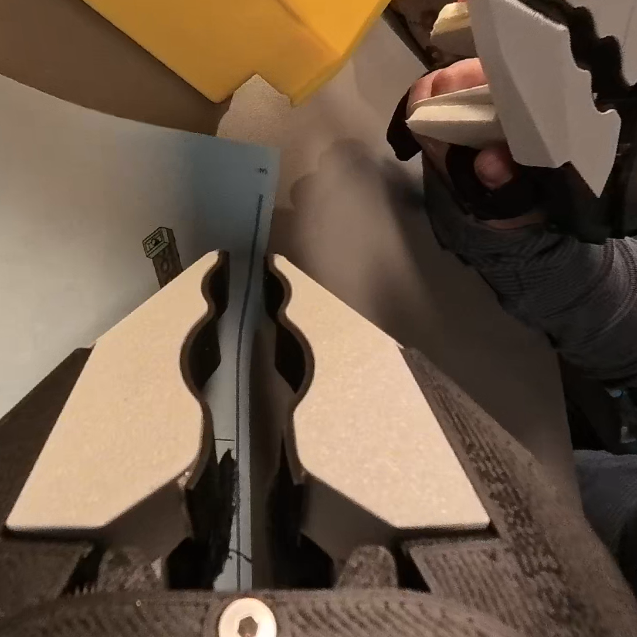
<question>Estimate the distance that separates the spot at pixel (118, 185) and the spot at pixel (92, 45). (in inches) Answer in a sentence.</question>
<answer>That's roughly 2.0 inches.</answer>
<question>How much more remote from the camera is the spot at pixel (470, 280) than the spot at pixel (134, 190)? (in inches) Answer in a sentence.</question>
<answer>That's about 6.5 inches.</answer>
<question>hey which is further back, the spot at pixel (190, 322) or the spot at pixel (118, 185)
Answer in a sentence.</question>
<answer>The spot at pixel (118, 185), it's more distant.</answer>
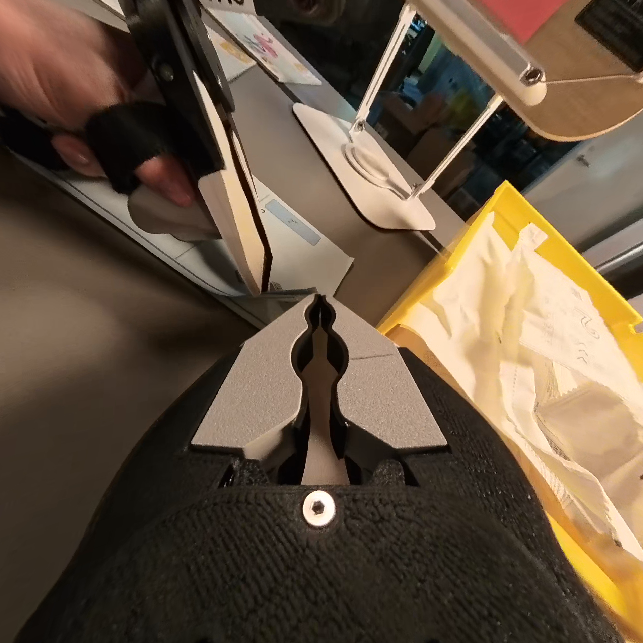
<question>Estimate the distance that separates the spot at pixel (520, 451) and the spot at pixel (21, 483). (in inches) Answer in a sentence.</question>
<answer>That's roughly 8.6 inches.</answer>
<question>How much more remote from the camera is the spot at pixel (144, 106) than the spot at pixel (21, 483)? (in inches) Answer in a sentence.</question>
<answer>That's about 0.8 inches.</answer>
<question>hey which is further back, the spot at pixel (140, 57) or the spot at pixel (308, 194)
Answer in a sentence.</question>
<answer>The spot at pixel (308, 194), it's more distant.</answer>
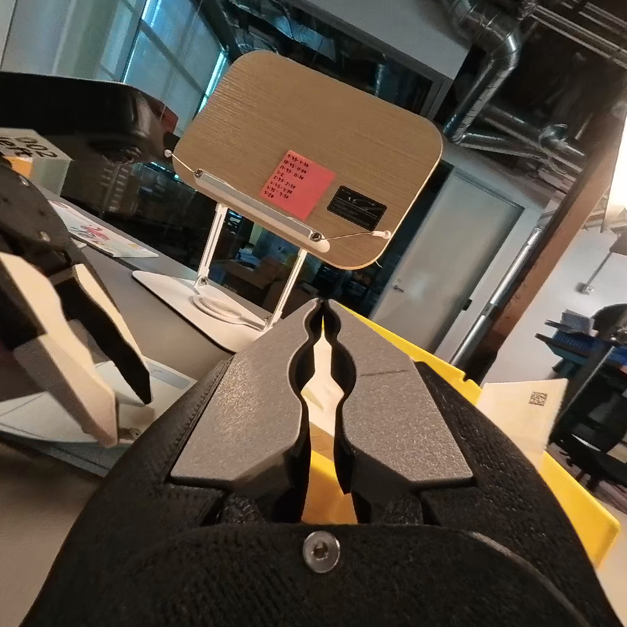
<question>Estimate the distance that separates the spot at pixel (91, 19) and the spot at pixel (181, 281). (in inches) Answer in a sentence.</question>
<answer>That's roughly 147.7 inches.</answer>
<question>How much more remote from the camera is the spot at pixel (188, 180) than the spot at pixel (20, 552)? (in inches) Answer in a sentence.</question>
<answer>That's about 13.7 inches.</answer>
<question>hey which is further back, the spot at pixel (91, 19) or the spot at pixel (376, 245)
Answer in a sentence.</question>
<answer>The spot at pixel (91, 19), it's more distant.</answer>
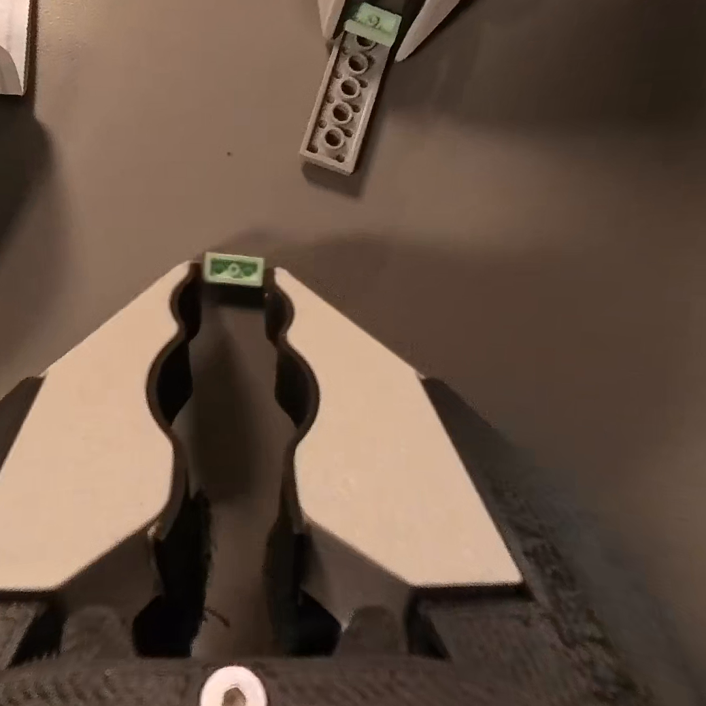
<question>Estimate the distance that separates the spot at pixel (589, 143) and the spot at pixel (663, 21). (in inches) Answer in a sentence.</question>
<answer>That's roughly 2.0 inches.</answer>
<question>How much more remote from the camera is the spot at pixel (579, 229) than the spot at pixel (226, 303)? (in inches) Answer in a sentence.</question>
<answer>That's about 1.3 inches.</answer>
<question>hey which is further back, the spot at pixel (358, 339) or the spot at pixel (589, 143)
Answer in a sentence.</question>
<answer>The spot at pixel (589, 143), it's more distant.</answer>
